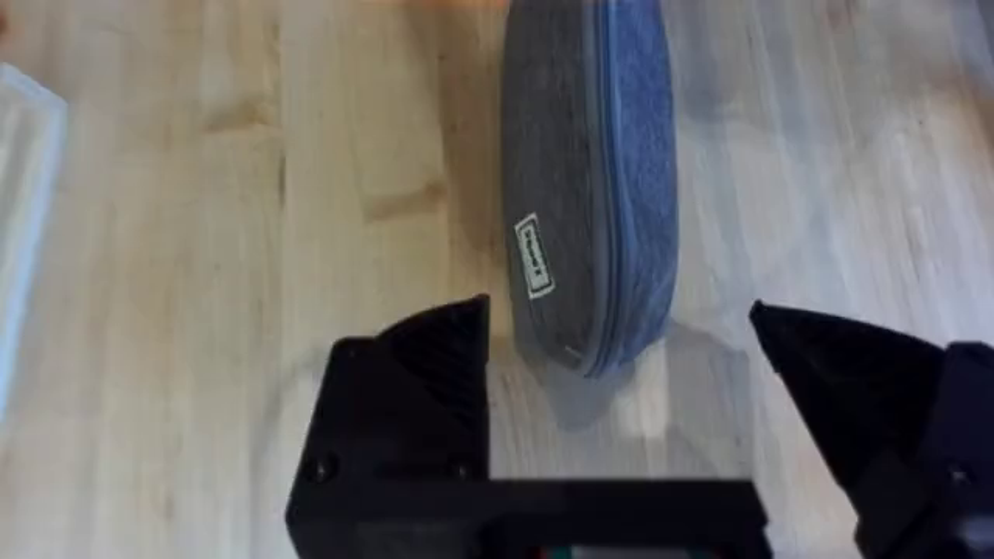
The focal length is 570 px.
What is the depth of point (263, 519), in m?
0.28
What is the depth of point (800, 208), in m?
0.31
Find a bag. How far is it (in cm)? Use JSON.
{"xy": [587, 163], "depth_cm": 21.9}
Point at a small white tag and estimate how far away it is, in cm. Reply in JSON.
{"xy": [525, 230], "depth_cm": 26.3}
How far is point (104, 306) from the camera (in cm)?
30.5
